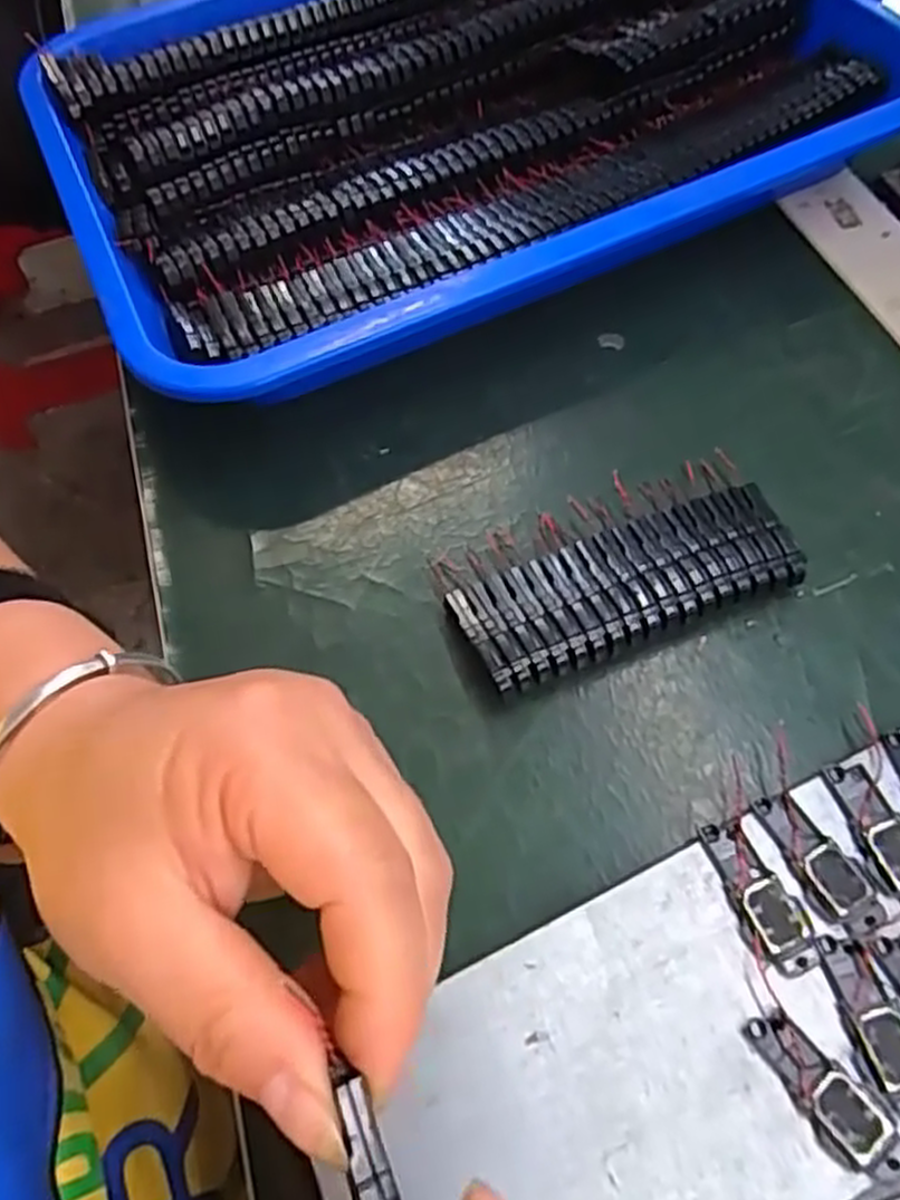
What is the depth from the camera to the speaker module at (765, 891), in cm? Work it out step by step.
Edges: (703, 827), (810, 969)
Physical size across the line of sight ≈ 4.7 cm
Size in the image = √((810 − 703)² + (969 − 827)²) = 178 px
Focal length ≈ 870 px
Depth = focal length × physical size ÷ size in the image = 870 × 4.7 ÷ 178 = 23.0 cm
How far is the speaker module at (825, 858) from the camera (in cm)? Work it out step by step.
Edges: (776, 796), (867, 933)
Physical size across the line of sight ≈ 4.4 cm
Size in the image = √((867 − 776)² + (933 − 796)²) = 164 px
Depth = focal length × physical size ÷ size in the image = 870 × 4.4 ÷ 164 = 23.3 cm
